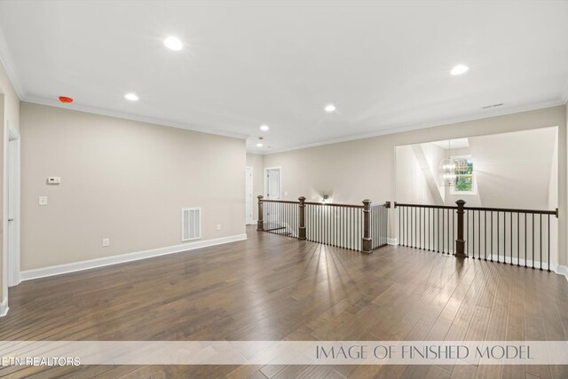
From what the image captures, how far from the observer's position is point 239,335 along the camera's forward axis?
2.18 meters

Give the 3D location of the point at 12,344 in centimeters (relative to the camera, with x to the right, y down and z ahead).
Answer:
(-238, 136, 206)

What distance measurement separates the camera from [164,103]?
385cm

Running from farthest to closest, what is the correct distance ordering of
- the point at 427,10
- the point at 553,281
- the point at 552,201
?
the point at 552,201
the point at 553,281
the point at 427,10

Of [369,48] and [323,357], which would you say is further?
[369,48]

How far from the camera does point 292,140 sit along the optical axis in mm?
7008

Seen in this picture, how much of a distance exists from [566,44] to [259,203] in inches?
252

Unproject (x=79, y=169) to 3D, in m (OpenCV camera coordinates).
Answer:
(-3.40, -0.34, 3.89)

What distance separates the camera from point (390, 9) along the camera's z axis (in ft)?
5.89

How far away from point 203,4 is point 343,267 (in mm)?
3868

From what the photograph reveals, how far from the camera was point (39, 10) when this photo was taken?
1.81 metres

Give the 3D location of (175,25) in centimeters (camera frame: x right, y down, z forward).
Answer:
(-92, -139, 199)

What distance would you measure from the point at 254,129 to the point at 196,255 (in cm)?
306

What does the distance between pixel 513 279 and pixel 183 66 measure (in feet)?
17.6

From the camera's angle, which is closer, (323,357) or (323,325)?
(323,357)

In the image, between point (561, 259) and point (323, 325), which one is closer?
point (323, 325)

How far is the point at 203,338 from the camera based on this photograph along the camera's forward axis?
6.98ft

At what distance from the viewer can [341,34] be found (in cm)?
210

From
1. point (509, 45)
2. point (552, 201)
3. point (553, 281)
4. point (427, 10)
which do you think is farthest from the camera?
point (552, 201)

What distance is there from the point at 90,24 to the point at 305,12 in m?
1.81

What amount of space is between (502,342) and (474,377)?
670 mm

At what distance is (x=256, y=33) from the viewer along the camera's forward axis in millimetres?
2092

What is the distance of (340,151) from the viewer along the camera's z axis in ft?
22.1
